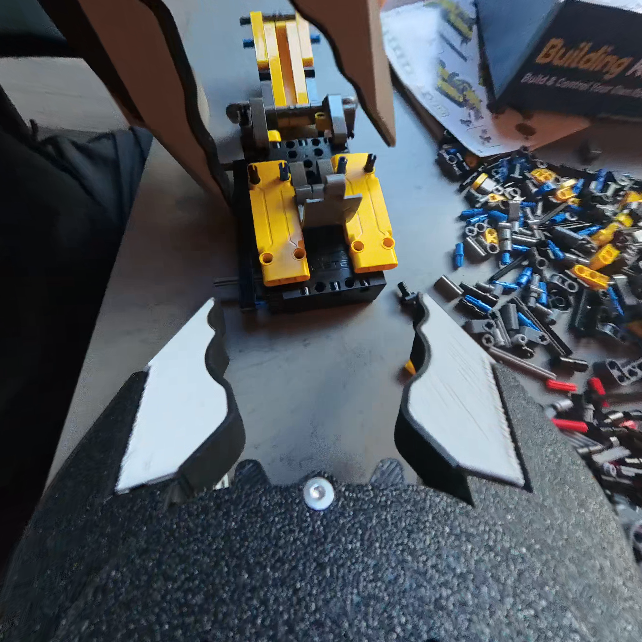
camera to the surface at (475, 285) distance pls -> approx. 17.2 centimetres
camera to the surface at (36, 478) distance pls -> approx. 19.3 centimetres
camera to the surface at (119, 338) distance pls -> approx. 15.2 centimetres
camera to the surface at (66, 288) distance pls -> approx. 18.7 centimetres
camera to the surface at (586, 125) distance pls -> approx. 22.0 centimetres
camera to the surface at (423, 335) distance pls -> approx. 10.1 centimetres
